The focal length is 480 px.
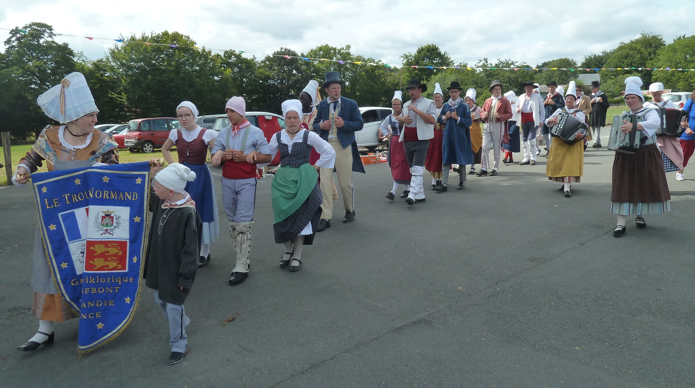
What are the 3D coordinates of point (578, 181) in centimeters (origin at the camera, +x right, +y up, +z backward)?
(404, 22, -838)

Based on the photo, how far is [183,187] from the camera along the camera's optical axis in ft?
11.1

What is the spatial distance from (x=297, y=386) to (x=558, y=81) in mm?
56191

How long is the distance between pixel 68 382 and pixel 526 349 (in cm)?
307

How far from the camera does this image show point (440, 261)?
17.4 feet

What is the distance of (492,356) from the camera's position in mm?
3254

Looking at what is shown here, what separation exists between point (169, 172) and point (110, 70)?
142 feet

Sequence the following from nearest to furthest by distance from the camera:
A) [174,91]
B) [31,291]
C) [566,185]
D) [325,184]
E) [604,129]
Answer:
[31,291] → [325,184] → [566,185] → [604,129] → [174,91]

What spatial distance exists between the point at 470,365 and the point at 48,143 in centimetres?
351

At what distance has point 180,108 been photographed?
5.02 m

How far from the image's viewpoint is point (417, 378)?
302cm

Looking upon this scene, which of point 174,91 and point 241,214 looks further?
point 174,91

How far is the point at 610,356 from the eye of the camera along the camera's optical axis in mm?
3203

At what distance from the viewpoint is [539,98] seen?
12.9 metres

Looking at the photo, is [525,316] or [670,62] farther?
[670,62]

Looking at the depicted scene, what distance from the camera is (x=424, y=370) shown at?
122 inches

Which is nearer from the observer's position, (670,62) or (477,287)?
(477,287)

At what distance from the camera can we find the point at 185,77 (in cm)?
4031

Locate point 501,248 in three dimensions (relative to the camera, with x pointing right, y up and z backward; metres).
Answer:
(1.82, -0.64, -5.68)

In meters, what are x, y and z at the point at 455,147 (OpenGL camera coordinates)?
(2.13, 0.92, -9.48)

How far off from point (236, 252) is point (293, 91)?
151 ft

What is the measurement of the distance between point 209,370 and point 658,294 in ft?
12.4

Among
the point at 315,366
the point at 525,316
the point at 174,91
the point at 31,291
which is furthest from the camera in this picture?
the point at 174,91
